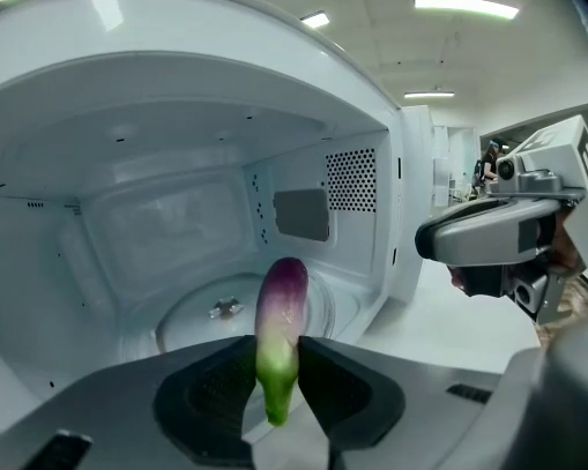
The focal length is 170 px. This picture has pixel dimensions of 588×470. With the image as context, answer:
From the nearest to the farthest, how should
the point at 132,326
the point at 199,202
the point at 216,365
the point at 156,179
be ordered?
1. the point at 216,365
2. the point at 132,326
3. the point at 156,179
4. the point at 199,202

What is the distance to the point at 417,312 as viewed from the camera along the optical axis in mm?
212

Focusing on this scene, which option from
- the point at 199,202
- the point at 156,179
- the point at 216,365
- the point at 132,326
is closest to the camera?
the point at 216,365

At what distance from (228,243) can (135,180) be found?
0.647ft

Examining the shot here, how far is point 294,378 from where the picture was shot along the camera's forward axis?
0.270 ft

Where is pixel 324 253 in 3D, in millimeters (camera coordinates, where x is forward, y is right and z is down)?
(250, 44, 26)

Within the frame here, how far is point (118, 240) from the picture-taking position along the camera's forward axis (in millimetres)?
186

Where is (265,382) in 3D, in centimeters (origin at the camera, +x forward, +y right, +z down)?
(8.0, -1.6, 8.7)

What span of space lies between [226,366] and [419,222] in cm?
23.0

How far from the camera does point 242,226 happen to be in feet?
1.15

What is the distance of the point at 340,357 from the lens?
0.221 ft

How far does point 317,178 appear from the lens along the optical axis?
0.22m

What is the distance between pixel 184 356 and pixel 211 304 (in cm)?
16.9

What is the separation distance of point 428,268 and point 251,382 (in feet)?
1.19

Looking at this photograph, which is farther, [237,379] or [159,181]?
[159,181]

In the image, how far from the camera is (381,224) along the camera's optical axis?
7.06 inches

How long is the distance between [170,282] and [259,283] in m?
0.17

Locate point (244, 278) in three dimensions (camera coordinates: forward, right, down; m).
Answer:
(0.269, -0.081, 0.071)

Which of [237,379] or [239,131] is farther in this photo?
[239,131]

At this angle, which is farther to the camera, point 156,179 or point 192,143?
point 156,179

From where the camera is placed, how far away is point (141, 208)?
0.21m

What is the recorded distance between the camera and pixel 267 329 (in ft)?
0.31

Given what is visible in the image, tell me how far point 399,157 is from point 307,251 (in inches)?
6.94
